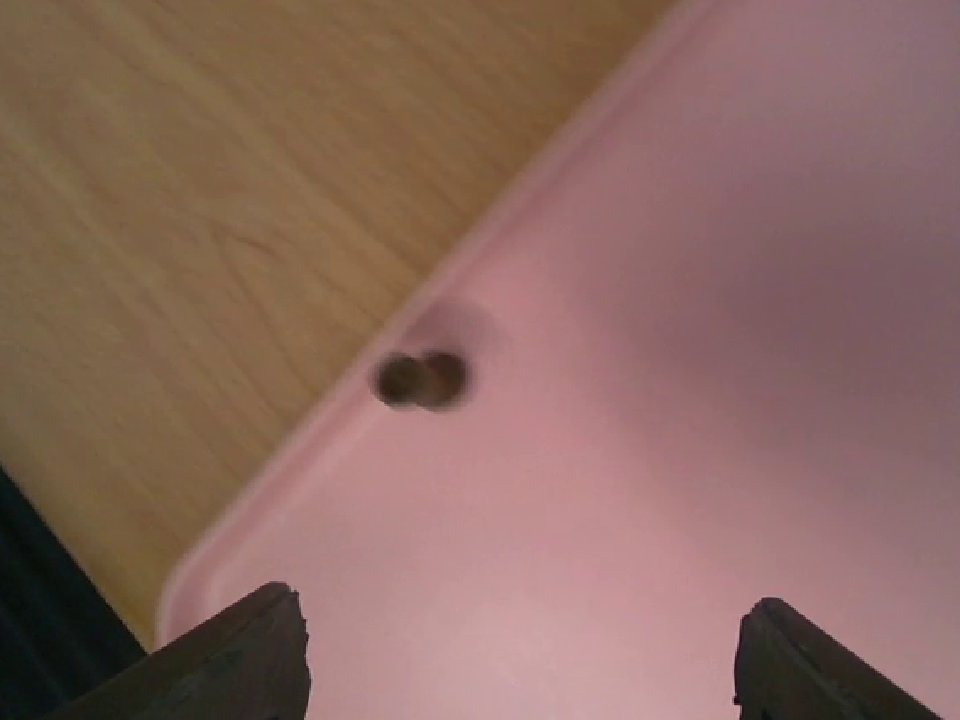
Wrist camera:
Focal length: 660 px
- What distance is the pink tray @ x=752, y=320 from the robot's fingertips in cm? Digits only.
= 10.7
